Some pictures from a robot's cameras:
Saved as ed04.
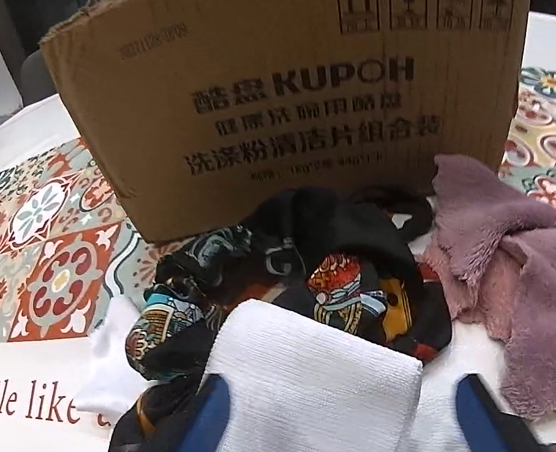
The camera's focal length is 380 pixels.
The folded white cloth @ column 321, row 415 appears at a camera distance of twelve centimetres.
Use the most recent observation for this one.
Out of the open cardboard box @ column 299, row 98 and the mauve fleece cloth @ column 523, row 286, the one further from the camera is the open cardboard box.
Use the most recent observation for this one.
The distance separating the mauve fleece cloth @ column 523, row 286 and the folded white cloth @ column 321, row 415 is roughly ten centimetres.
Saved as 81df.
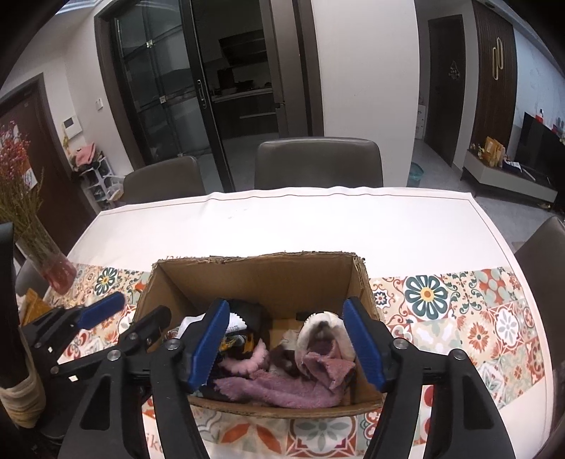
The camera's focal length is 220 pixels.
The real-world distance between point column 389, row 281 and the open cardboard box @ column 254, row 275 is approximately twenty-five centimetres.
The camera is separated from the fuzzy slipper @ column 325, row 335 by twenty-one centimetres.
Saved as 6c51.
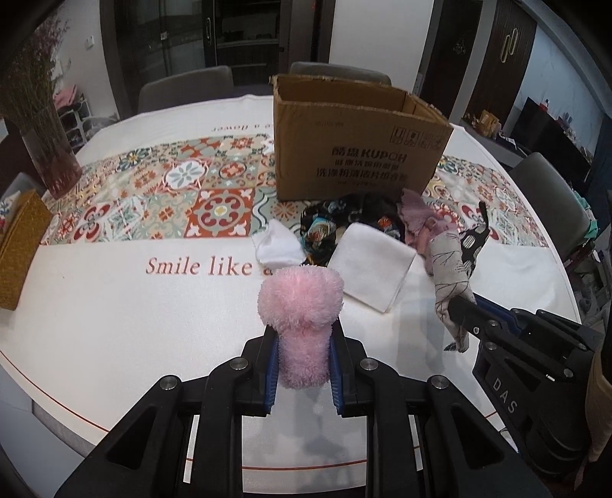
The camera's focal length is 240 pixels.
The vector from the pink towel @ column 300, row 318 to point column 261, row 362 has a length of two centimetres.
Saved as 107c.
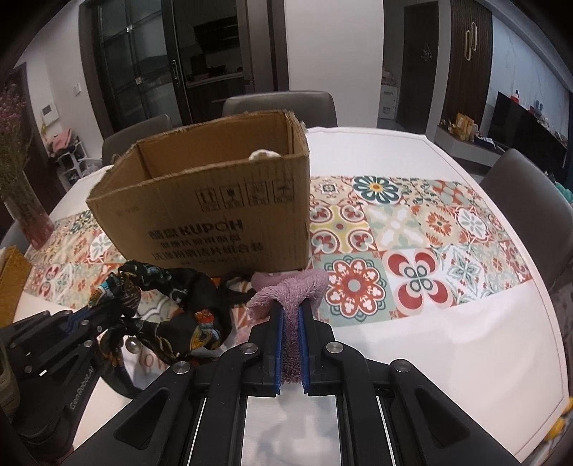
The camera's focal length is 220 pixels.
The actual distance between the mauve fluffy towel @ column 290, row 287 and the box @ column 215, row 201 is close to ten centimetres.
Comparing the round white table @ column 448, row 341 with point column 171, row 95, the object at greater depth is point column 171, row 95.
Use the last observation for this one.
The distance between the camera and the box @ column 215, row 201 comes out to eighteen centimetres.
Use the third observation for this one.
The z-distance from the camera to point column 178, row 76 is fifty-four centimetres.
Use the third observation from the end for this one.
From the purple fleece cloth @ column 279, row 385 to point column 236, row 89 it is three hundred seventy-three centimetres.
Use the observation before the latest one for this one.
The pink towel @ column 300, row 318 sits nine centimetres from the camera.
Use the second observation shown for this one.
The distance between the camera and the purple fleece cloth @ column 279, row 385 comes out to twenty-two centimetres.
